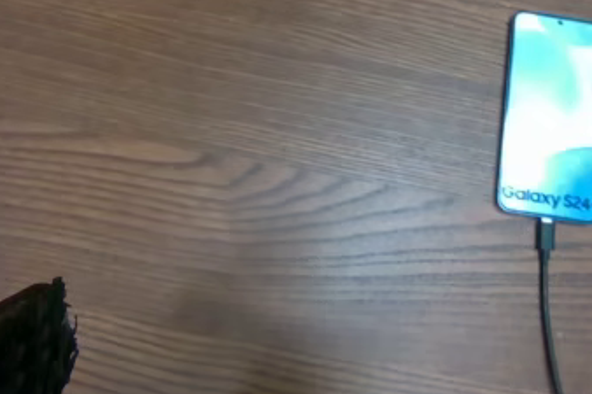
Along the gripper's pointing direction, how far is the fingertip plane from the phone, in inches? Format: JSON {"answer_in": 12.2}
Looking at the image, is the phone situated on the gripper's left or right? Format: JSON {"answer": "right"}
